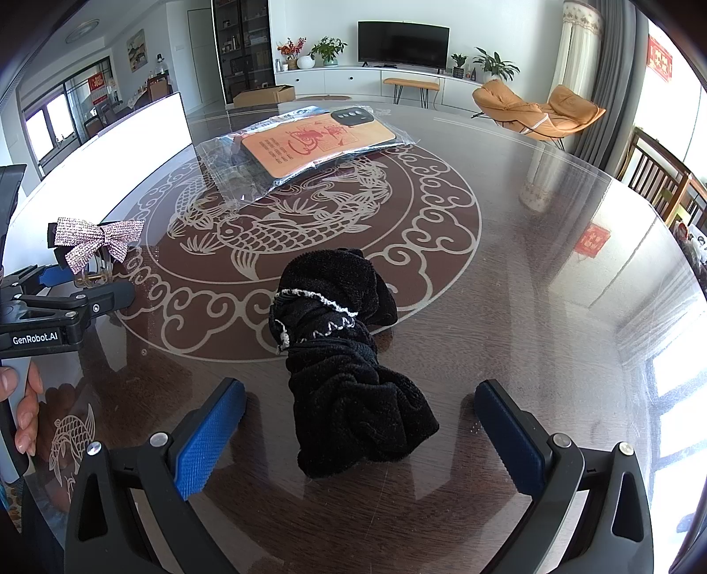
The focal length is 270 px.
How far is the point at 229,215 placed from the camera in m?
0.191

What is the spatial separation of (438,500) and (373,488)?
2.7 cm

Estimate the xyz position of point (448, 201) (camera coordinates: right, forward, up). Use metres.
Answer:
(0.073, 0.199, 0.082)

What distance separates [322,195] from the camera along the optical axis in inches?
7.93

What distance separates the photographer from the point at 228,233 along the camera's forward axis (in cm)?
17.7

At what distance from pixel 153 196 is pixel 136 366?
0.730 ft

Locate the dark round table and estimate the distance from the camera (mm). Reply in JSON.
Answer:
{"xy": [530, 265], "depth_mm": 160}

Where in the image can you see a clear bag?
[305, 141]

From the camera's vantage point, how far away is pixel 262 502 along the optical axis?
0.083 meters

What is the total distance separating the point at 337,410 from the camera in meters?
0.076

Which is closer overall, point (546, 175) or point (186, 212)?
point (186, 212)

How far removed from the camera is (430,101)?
197.3 centimetres

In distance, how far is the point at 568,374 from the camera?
0.369 feet

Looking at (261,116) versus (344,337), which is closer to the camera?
(344,337)

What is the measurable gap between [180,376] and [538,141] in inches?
23.39

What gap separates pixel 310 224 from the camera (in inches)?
7.06

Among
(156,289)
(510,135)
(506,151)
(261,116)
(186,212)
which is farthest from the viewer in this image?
(261,116)

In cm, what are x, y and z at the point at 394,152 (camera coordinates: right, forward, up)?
(3.8, 25.4, 15.8)

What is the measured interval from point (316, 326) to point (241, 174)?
173 millimetres

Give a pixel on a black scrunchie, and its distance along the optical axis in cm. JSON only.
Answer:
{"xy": [349, 371], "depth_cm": 8.3}
